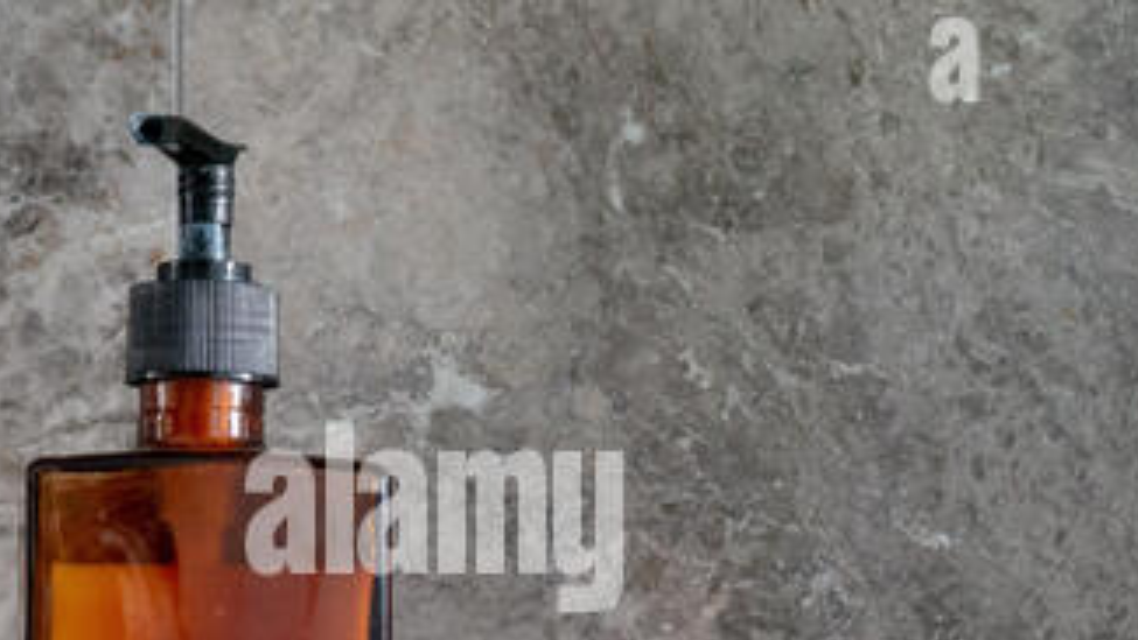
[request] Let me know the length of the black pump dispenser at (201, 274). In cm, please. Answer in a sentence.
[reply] The estimate for the length of the black pump dispenser at (201, 274) is 5.6 centimetres.
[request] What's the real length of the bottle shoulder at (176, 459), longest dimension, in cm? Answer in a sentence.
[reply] Tip to tip, the bottle shoulder at (176, 459) measures about 7.2 centimetres.
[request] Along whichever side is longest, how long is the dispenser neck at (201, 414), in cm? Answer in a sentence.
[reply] Judging from the image, the dispenser neck at (201, 414) is about 2.7 centimetres long.
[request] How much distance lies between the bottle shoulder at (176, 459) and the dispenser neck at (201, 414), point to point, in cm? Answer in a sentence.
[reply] The direct distance between the bottle shoulder at (176, 459) and the dispenser neck at (201, 414) works out to 2.1 centimetres.
